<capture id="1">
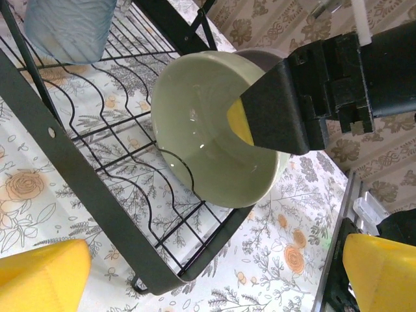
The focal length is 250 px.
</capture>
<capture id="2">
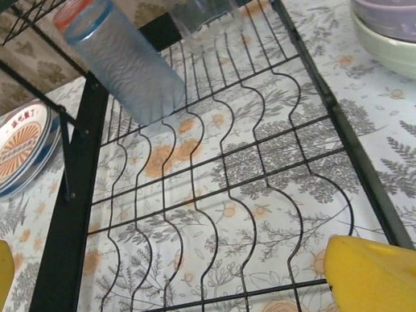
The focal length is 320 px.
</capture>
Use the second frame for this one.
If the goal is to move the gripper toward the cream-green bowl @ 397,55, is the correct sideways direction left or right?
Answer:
right
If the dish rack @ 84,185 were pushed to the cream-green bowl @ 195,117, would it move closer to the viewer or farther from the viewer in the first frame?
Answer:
farther
